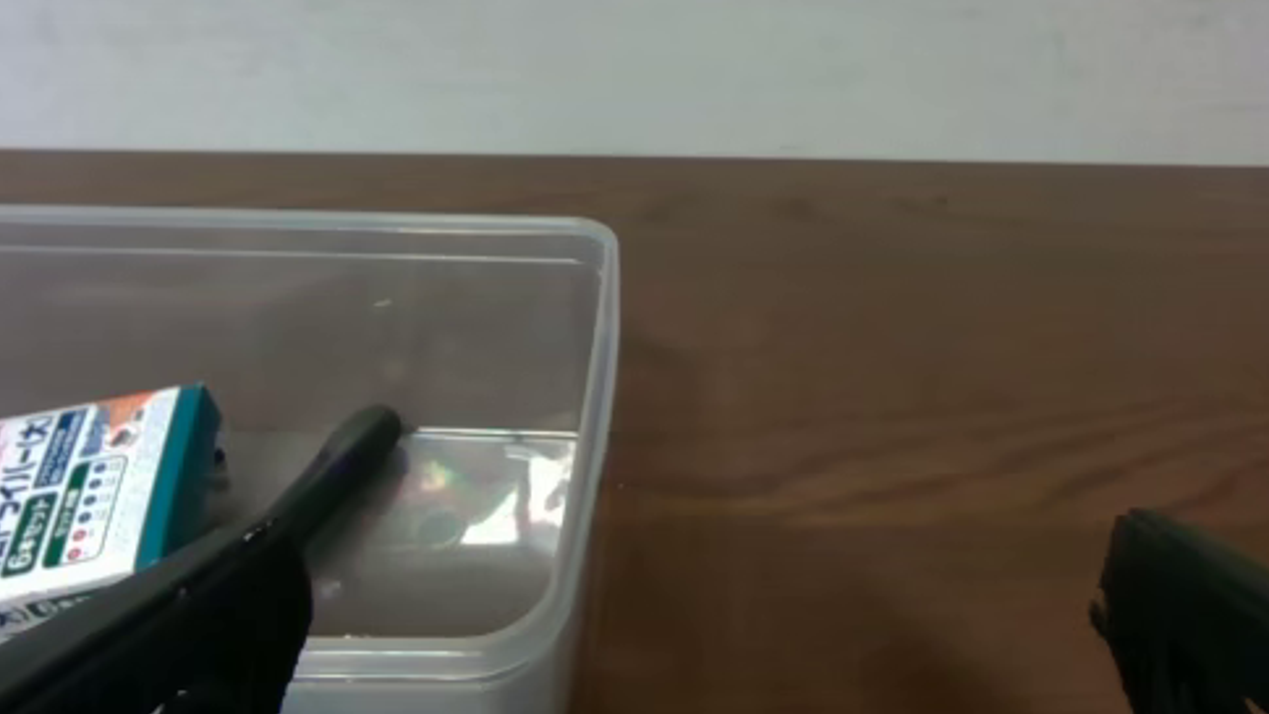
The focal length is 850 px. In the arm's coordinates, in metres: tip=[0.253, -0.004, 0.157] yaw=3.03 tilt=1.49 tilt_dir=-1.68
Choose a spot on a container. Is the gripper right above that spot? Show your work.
Container: pixel (35, 309)
Going straight down, the gripper lands: below the picture
Offset right in the picture ≈ -0.255 m
Offset up in the picture ≈ 0.212 m
Picture right, in the arm's axes = (cos(yaw), sin(yaw)) = (cos(3.03), sin(3.03)) = (-0.994, 0.111)
Picture up, in the arm's axes = (-sin(yaw), cos(yaw)) = (-0.111, -0.994)
Move = offset right × picture right + offset up × picture up = -0.255 × (-0.994, 0.111) + 0.212 × (-0.111, -0.994) = (0.230, -0.239) m
New position = tip + move = (0.253, -0.004) + (0.230, -0.239) = (0.483, -0.243) m
Distance to move = √(0.230² + (-0.239)²) = 0.332 m
Lined up (within 0.02 m)? 0.332 ≥ 0.02, so no
